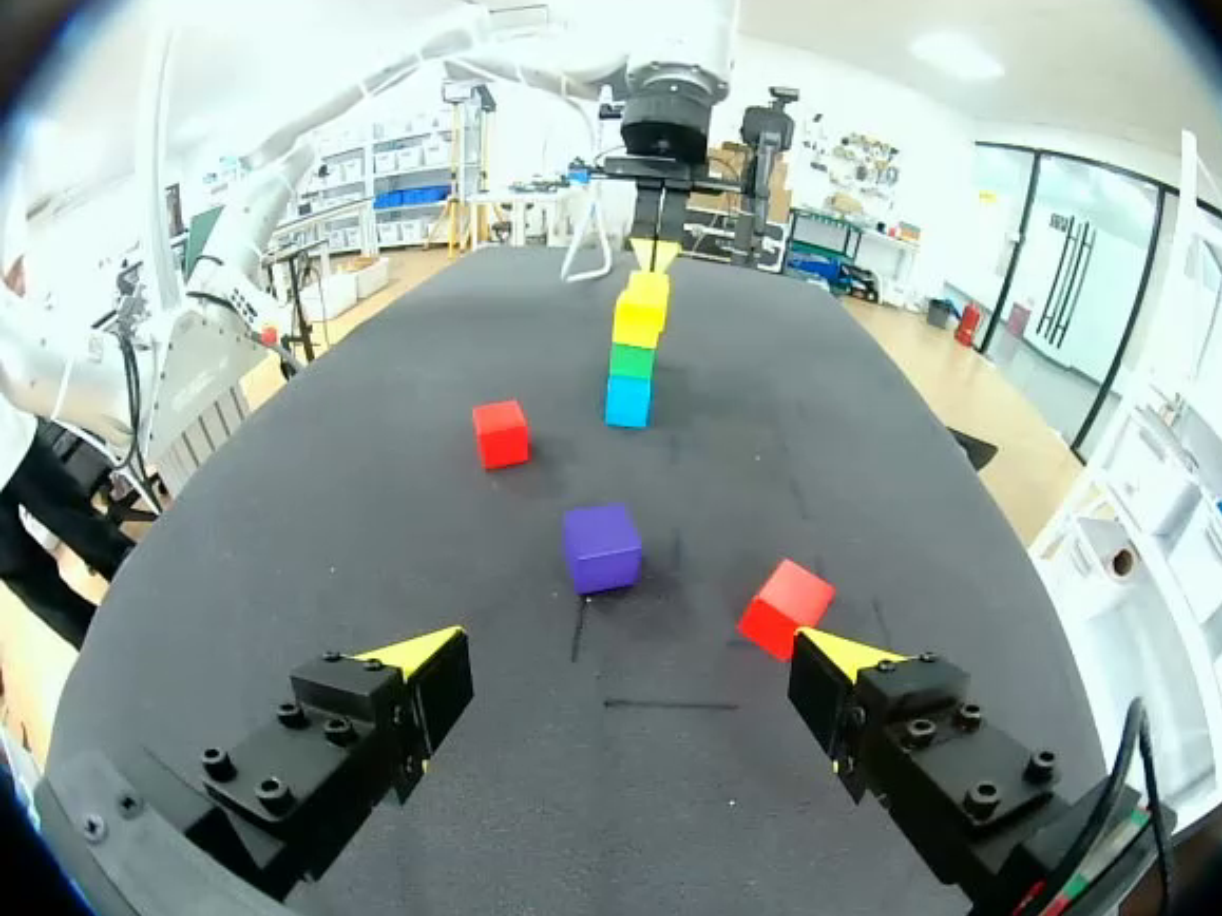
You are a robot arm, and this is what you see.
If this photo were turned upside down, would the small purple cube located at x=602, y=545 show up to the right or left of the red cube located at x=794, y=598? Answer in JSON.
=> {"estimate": "right"}
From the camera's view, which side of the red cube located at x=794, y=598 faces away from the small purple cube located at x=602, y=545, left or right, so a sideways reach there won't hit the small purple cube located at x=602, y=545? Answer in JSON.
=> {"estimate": "right"}
